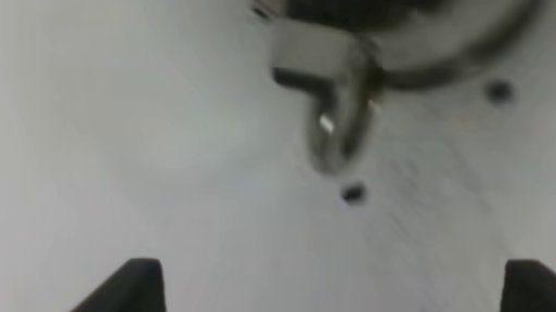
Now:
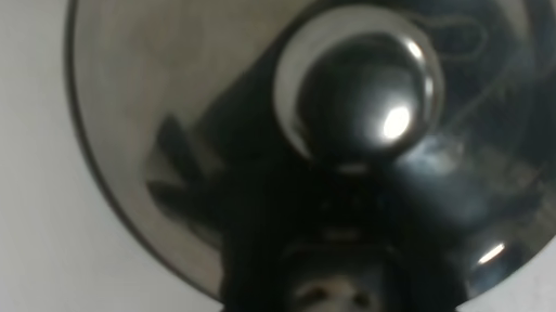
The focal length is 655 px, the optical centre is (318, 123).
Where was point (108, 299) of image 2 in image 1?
[173, 97]
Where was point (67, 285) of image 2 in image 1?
[142, 76]
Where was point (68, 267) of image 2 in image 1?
[147, 60]
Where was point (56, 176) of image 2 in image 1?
out of view
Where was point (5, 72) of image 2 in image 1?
out of view
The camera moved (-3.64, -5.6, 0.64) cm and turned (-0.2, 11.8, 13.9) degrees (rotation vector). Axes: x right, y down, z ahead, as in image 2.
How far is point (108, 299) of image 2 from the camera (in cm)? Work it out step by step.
In image 1: (173, 97)
Lens distortion: small
Without the rotation = (173, 97) rotated by (0.2, -11.8, -13.9) degrees = (21, 148)
Shift in y = 148 − 299 = -151 px
Pixels from centre = 148 − 123 = 25 px
Depth = (focal length × move down − pixels from centre × move ahead) / shift = (655 × (-5.6) − 25 × 0.64) / (-151) = (-3668 − 16) / (-151) = -3684 / (-151) = 24.4 cm
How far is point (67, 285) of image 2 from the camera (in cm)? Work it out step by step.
In image 1: (142, 76)
Lens distortion: small
Without the rotation = (142, 76) rotated by (0.2, -11.8, -13.9) degrees = (-19, 134)
Shift in y = 134 − 285 = -151 px
Pixels from centre = 134 − 123 = 11 px
Depth = (focal length × move down − pixels from centre × move ahead) / shift = (655 × (-5.6) − 11 × 0.64) / (-151) = (-3668 − 7.04) / (-151) = -3675.04 / (-151) = 24.3 cm
